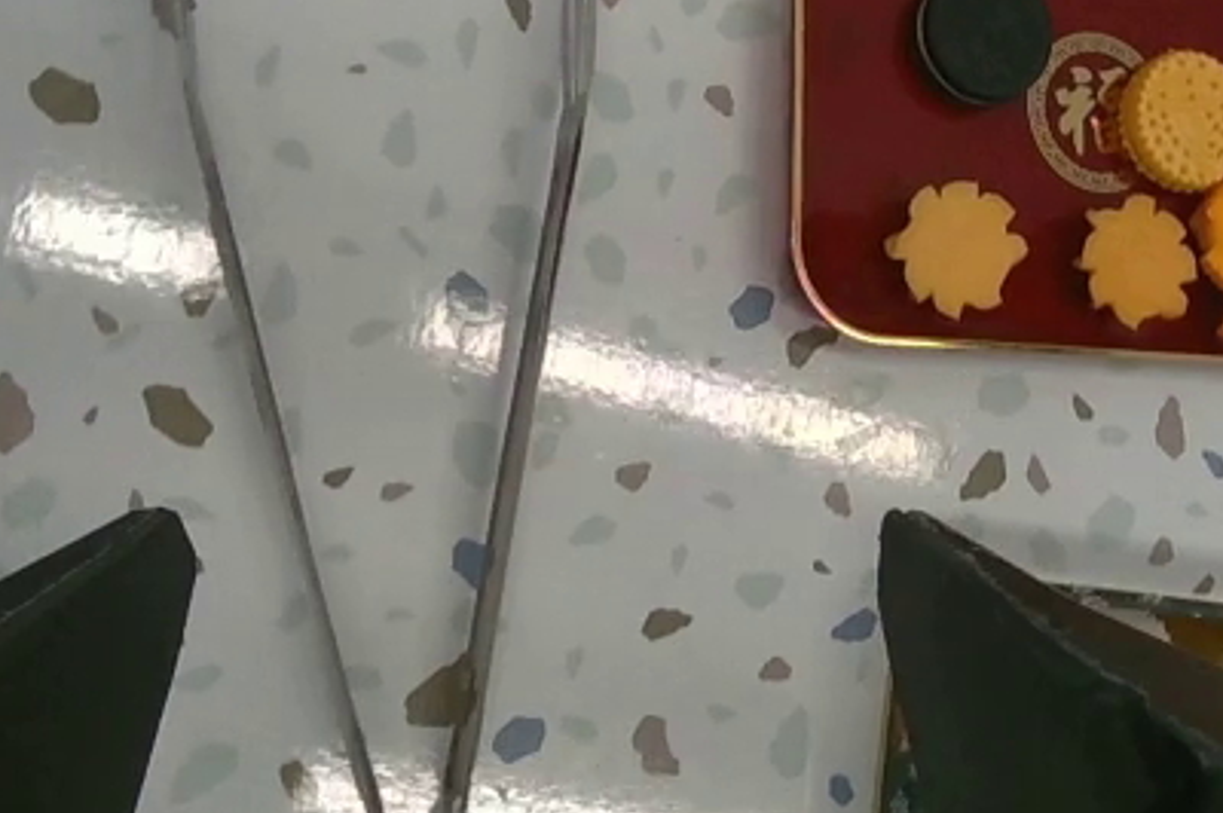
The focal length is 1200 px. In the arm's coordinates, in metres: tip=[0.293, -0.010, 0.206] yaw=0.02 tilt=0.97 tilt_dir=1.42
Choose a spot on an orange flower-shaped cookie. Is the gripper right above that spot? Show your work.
Orange flower-shaped cookie: at (958, 249)
Going straight down, the gripper lands at: (393, 493)
Gap right in the picture ≈ 0.171 m
Gap up in the picture ≈ 0.075 m
Picture right, in the arm's axes = (cos(yaw), sin(yaw)) = (cos(0.02), sin(0.02)) = (1.000, 0.020)
Picture up, in the arm's axes = (-sin(yaw), cos(yaw)) = (-0.020, 1.000)
Move = gap right × picture right + gap up × picture up = 0.171 × (1.000, 0.020) + 0.075 × (-0.020, 1.000) = (0.170, 0.078) m
Goal = tip + move = (0.293, -0.010) + (0.170, 0.078) = (0.463, 0.068) m
Length of the move = √(0.170² + 0.078²) = 0.187 m
Lined up (within 0.02 m)? 0.187 ≥ 0.02, so no
